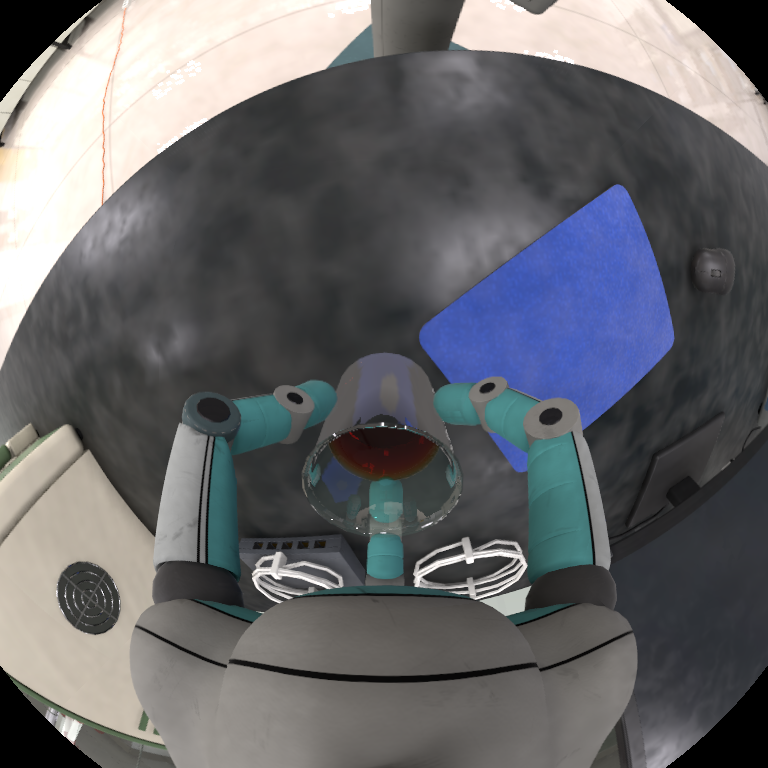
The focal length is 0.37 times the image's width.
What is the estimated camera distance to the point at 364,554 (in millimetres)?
348

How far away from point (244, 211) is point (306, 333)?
0.12 m

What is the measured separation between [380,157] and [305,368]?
0.18 m

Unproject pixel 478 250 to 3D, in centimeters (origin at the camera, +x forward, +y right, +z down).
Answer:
(19.6, 7.3, -10.3)

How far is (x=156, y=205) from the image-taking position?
17.0 cm

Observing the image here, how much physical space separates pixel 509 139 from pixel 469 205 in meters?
0.07

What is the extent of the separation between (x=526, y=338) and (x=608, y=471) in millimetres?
253

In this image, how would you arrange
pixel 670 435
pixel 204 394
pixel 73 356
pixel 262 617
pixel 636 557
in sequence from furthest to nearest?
pixel 670 435, pixel 73 356, pixel 636 557, pixel 204 394, pixel 262 617

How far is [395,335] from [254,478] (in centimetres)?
22.4

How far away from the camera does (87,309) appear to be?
0.672 feet

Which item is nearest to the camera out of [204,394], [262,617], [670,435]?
[262,617]

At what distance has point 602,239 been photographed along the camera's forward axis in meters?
0.18

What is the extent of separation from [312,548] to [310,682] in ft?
1.16

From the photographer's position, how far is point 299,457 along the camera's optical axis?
0.28 m

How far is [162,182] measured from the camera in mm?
161

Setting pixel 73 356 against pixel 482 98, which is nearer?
pixel 482 98

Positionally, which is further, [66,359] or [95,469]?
[95,469]

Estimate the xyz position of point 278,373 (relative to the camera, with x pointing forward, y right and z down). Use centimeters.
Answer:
(23.9, -9.2, -0.9)

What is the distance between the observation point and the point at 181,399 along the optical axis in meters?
0.25

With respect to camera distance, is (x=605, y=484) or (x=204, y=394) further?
(x=605, y=484)

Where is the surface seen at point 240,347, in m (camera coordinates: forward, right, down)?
(0.229, -0.126, -0.032)

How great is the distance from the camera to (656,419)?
0.858ft

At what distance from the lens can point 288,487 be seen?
0.29 metres
